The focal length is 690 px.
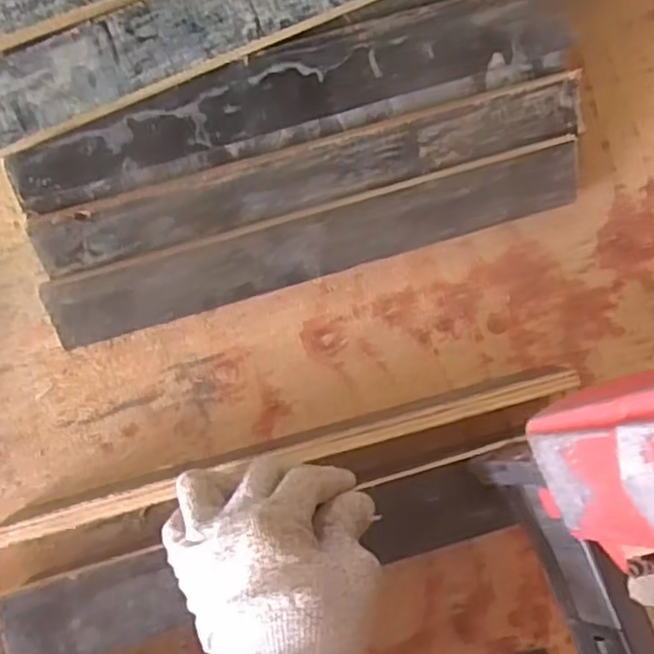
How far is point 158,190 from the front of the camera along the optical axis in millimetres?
444

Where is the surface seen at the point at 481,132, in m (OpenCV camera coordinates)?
(0.103, -0.130, 0.464)

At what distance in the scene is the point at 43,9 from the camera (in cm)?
39.7

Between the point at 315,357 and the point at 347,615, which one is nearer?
the point at 347,615

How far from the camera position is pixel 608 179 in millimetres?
507

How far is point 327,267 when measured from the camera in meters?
0.479

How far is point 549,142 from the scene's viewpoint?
1.532ft

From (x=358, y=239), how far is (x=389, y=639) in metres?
0.270

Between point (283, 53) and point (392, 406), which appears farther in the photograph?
point (392, 406)

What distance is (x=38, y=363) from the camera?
1.567 feet

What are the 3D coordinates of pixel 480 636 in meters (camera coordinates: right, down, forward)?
(0.104, 0.209, 0.470)

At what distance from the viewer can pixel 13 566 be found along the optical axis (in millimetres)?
460

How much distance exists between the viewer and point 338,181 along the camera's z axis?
46.3cm

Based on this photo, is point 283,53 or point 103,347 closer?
point 283,53

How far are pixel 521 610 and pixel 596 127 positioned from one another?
34.5 cm

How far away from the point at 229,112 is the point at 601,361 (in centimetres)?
30.6

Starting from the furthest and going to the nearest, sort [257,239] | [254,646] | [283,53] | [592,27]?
[592,27], [257,239], [283,53], [254,646]

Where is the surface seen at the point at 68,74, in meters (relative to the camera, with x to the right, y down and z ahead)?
(-0.148, -0.144, 0.398)

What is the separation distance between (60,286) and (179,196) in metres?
0.096

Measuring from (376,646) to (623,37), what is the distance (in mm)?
473

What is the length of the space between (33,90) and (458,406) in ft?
1.034

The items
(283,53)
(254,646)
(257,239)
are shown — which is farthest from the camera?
(257,239)

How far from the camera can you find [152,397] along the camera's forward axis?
18.83 inches
